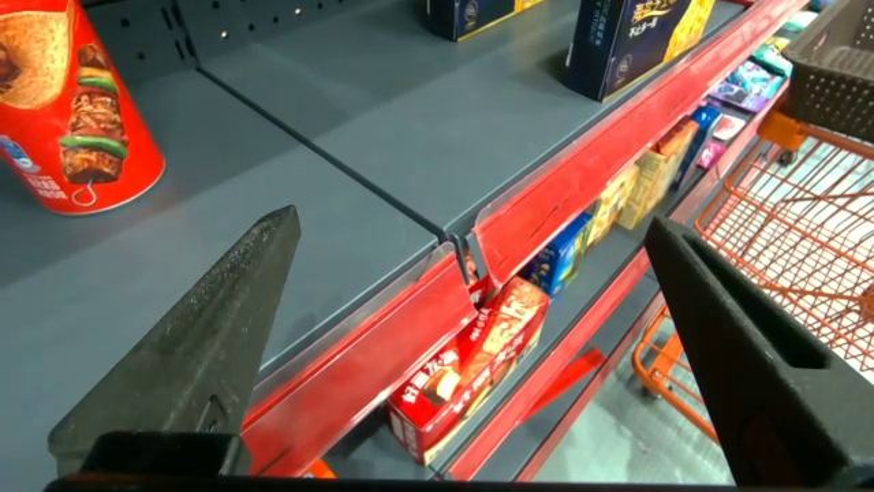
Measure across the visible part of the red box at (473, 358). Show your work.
Real size ≈ 25.1 cm
Endpoints: (402, 439), (537, 288)
Apparent size = √((537 - 402)² + (439 - 288)²) = 203 px
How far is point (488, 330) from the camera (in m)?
0.558
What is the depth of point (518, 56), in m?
0.383
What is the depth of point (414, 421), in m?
0.491
